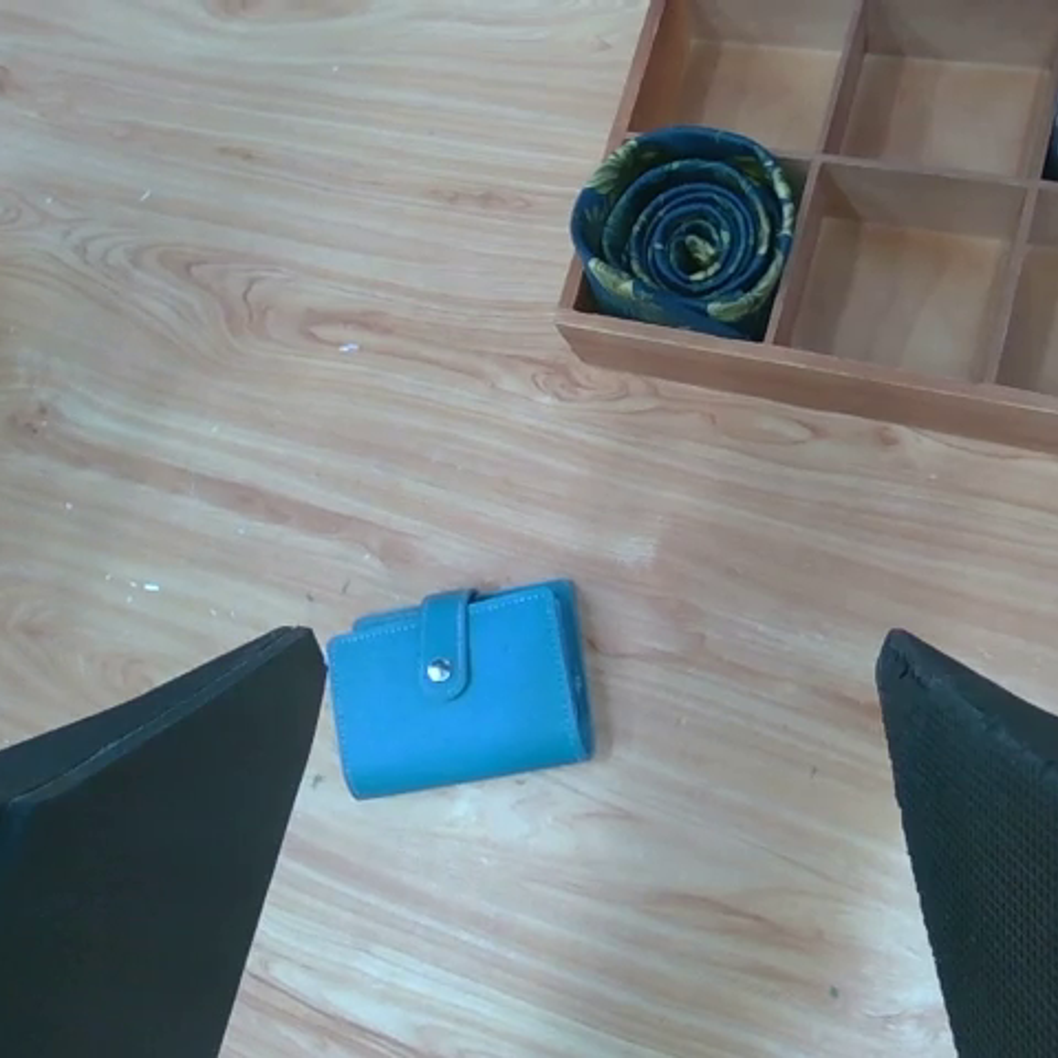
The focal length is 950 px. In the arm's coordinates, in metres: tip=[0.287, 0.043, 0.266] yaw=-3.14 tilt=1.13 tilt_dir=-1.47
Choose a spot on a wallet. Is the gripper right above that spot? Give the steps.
Wallet: pixel (457, 671)
Where the gripper would land: (740, 722)
Offset right in the image ≈ -0.113 m
Offset up in the image ≈ 0.020 m
Image right, in the arm's axes = (cos(yaw), sin(yaw)) = (cos(-3.14), sin(-3.14)) = (-1.000, -0.002)
Image up, in the arm's axes = (-sin(yaw), cos(yaw)) = (0.002, -1.000)
Move = offset right * image right + offset up * image up = -0.113 * (-1.000, -0.002) + 0.020 * (0.002, -1.000) = (0.113, -0.020) m
Target = tip + move = (0.287, 0.043) + (0.113, -0.020) = (0.400, 0.023) m
Distance to move = sqrt(0.113^2 + (-0.020)^2) = 0.115 m
Lined up (within 0.02 m)? 0.115 >= 0.02, so no
